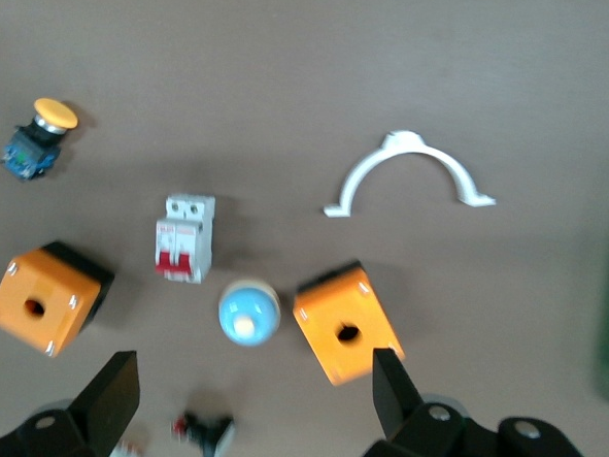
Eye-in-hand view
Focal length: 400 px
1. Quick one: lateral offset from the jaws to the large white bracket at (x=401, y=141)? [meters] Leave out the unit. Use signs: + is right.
+0.122
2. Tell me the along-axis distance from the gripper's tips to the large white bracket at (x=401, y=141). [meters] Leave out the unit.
0.210
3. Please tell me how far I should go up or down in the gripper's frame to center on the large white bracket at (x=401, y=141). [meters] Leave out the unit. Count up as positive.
+0.099
